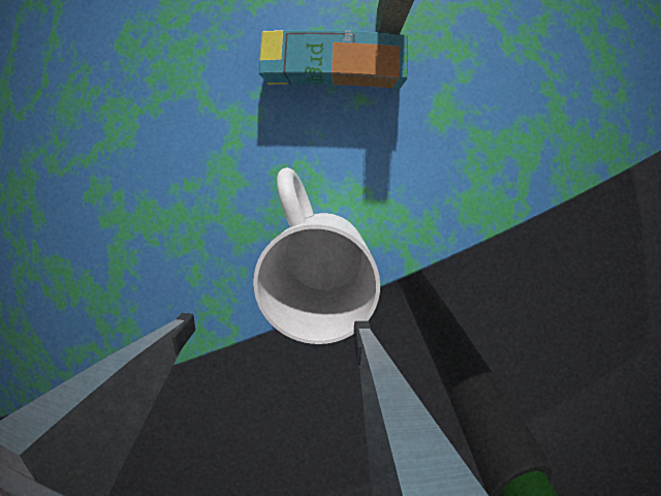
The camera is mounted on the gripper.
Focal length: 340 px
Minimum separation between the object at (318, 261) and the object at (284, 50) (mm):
65
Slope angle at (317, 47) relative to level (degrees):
0
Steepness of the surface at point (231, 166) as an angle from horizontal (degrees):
0
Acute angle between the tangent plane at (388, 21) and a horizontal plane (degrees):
90
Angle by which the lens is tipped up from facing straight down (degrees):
14
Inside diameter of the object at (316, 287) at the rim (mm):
66
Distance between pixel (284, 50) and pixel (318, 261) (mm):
157
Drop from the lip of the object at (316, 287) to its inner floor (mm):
75
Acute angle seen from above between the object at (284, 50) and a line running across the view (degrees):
2
